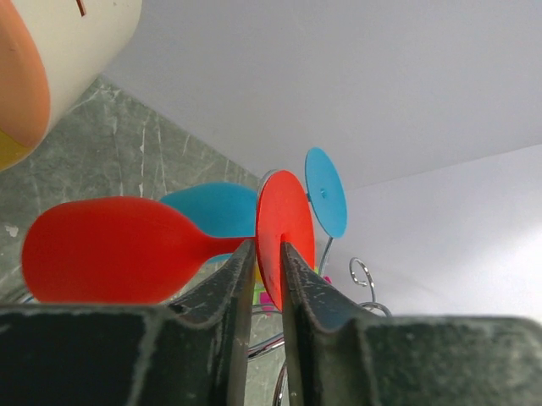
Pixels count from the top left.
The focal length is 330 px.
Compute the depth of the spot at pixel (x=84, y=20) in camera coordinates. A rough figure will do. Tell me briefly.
8 inches, roughly.
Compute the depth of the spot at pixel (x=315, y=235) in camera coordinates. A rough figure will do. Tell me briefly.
42 inches, roughly.
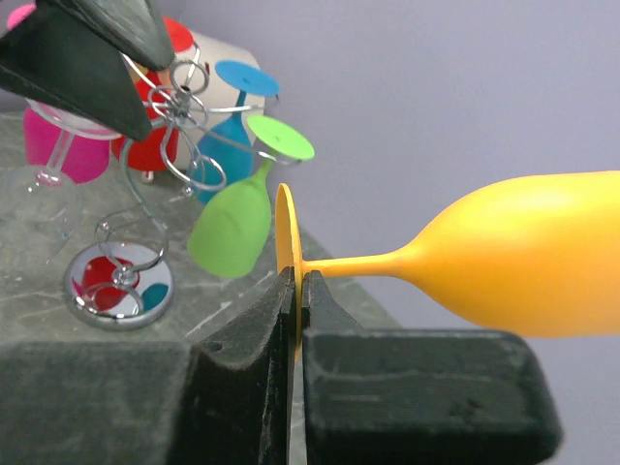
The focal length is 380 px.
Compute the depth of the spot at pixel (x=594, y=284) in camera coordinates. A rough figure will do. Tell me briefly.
6 inches, roughly.
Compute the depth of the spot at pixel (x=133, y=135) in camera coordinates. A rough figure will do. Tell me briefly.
8 inches, roughly.
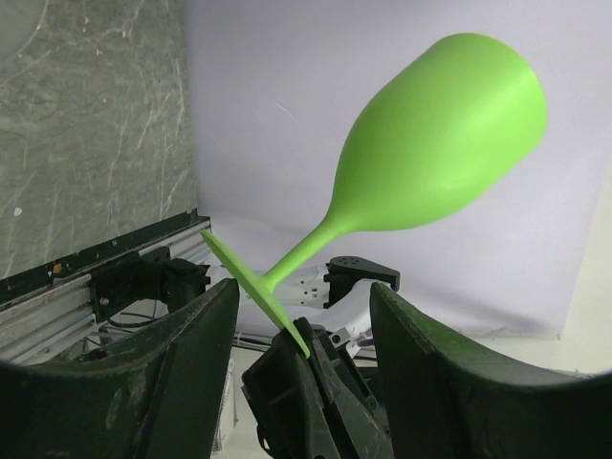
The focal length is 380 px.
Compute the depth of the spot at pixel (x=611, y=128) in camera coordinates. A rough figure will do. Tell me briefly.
28 inches, roughly.
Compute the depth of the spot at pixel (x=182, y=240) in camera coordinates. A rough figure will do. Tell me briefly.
31 inches, roughly.
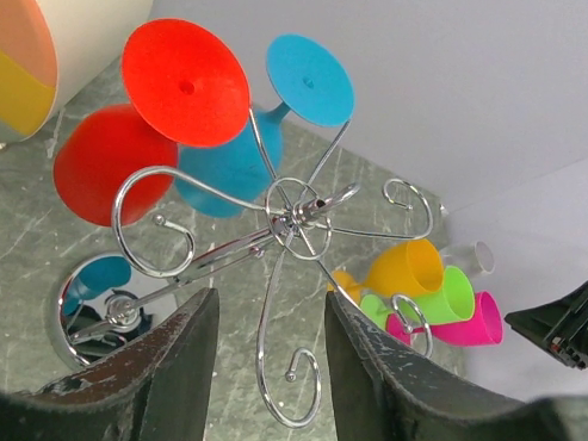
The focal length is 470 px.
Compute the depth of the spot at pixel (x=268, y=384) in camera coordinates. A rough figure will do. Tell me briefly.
24 inches, roughly.
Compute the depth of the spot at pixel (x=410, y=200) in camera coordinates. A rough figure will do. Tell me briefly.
40 inches, roughly.
